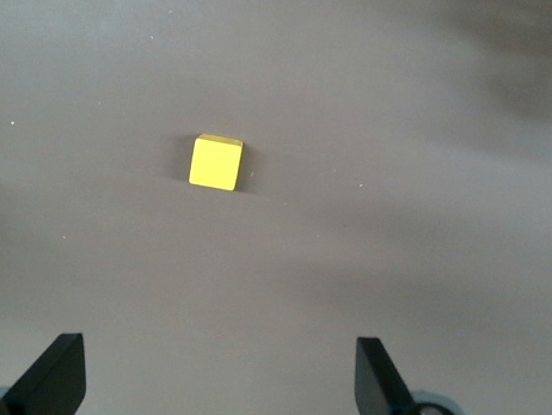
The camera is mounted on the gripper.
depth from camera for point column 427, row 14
About 0.502 m

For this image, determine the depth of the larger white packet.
Not in view

